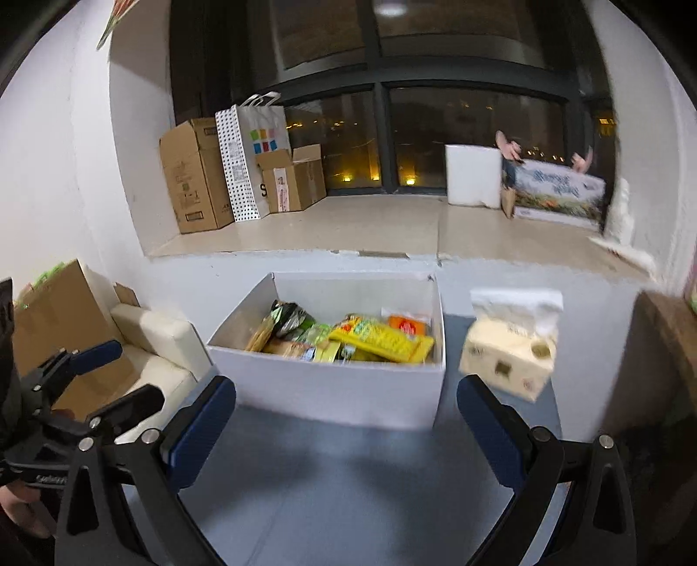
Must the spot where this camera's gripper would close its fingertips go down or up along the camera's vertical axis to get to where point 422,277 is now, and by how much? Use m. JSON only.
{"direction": "up", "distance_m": 0.075}

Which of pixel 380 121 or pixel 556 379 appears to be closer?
pixel 556 379

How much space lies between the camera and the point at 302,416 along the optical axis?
0.338 metres

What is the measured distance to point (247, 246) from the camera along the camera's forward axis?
599 mm

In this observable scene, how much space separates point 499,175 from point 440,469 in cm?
72.2

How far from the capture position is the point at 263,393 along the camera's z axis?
0.328 metres

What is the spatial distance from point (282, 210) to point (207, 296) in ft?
1.217

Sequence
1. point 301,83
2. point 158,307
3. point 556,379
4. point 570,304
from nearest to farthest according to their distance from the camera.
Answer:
point 570,304
point 556,379
point 301,83
point 158,307

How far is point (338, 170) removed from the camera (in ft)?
3.111

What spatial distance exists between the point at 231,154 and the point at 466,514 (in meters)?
0.997

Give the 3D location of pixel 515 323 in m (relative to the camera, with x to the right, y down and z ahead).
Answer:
(0.232, 0.030, 0.307)

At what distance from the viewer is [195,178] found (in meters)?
0.711

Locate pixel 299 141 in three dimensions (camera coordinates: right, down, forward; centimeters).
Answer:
(-17.5, -63.9, 92.3)

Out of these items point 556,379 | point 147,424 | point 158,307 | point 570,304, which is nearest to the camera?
point 570,304

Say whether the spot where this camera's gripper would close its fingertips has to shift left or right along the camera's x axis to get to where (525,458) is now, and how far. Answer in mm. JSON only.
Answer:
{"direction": "right", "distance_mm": 53}

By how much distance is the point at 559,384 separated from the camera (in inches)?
18.08

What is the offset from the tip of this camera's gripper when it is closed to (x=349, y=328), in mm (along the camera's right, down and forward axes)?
(7, -1, 214)

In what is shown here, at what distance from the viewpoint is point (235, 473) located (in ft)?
0.882

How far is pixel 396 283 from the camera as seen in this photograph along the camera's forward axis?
1.386 feet

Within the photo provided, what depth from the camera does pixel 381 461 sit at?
27.4 centimetres

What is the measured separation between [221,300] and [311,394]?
500 millimetres

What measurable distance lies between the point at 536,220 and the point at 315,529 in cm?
79.9

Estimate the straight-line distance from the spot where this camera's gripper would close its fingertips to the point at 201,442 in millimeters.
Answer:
76

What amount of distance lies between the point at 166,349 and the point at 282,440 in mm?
754

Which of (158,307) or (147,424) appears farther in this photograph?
(158,307)

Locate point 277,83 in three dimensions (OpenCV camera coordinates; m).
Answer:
(-0.269, -0.887, 0.799)

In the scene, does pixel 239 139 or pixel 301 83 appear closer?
pixel 239 139
